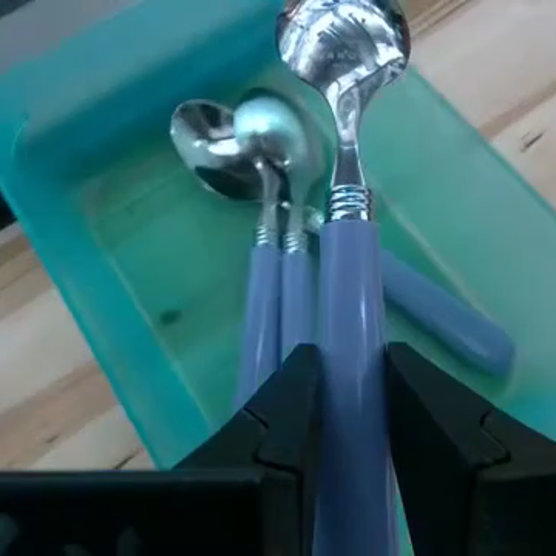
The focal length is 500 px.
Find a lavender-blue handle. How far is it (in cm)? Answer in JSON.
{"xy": [481, 342], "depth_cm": 18.7}
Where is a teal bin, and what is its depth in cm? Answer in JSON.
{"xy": [141, 240], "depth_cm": 21.2}
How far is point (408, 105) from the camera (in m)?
0.234
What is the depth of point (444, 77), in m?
0.241
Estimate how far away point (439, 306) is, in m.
0.191
